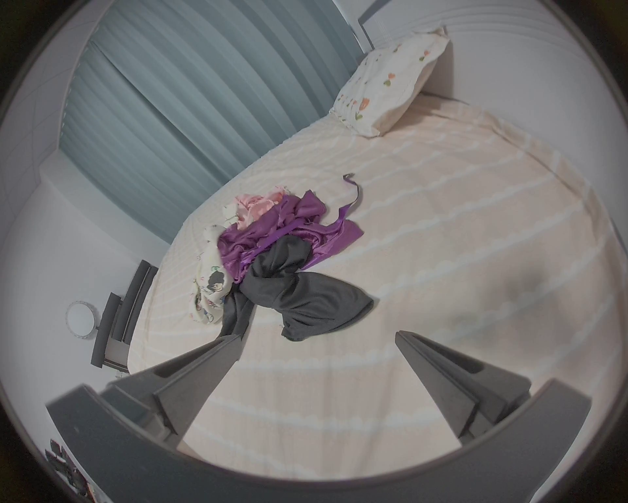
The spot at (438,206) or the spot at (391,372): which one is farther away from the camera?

The spot at (438,206).

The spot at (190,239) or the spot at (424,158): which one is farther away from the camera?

The spot at (190,239).

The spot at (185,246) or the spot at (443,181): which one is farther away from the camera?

The spot at (185,246).

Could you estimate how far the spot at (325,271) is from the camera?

About 11.0 in.

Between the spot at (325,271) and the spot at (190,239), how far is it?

About 40.0 in.

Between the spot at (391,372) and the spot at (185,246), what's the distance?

About 46.9 in.

